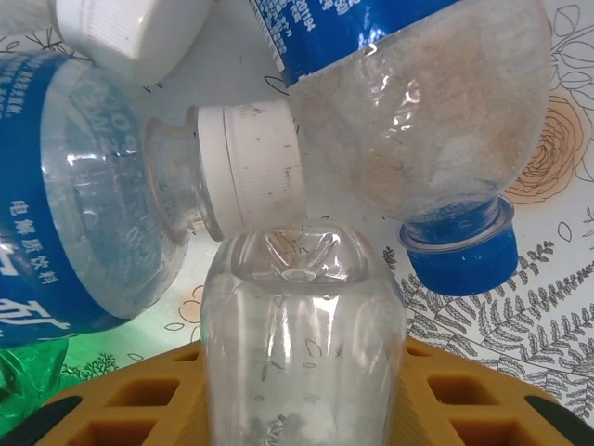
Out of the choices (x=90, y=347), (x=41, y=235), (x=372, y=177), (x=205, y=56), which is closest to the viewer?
(x=41, y=235)

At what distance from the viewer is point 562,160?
0.131m

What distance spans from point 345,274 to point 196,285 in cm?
6.4

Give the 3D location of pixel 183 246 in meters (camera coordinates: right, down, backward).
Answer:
(-0.027, 0.006, -0.085)

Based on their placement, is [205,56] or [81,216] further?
[205,56]

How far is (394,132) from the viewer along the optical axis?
74 millimetres

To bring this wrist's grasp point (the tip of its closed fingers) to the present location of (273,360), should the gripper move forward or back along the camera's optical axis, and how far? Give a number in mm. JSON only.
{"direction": "back", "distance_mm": 20}

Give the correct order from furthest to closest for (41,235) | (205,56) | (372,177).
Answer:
(205,56) > (372,177) > (41,235)

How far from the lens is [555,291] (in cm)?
14.6

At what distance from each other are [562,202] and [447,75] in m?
0.099

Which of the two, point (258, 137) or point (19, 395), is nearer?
point (258, 137)

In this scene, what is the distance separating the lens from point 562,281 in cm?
14.5

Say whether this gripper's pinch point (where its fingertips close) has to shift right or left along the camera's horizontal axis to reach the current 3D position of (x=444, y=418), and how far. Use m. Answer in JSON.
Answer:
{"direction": "right", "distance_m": 0.023}

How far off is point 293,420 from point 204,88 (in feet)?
0.310

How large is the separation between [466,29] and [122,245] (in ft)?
0.244

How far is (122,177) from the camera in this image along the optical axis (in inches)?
2.67

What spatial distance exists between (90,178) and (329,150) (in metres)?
0.050

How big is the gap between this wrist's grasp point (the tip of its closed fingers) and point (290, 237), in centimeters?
3.1

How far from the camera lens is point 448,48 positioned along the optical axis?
0.066 meters

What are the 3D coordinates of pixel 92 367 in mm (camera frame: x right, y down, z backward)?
(-76, 54, -134)

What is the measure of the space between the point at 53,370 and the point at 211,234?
7.6 centimetres

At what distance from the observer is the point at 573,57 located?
0.121m

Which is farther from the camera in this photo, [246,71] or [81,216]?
[246,71]

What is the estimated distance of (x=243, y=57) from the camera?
111mm

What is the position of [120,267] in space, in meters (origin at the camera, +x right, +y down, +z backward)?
(-0.033, 0.008, -0.068)

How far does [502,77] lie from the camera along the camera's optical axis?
2.83 inches

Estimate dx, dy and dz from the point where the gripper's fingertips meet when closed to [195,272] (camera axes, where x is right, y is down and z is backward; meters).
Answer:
(-0.037, -0.016, -0.035)
